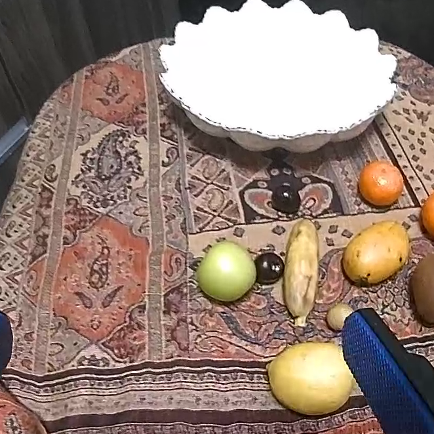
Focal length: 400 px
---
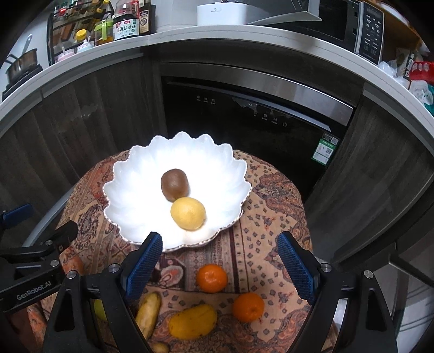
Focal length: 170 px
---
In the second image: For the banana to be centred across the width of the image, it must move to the right.
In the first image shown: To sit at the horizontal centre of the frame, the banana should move left.
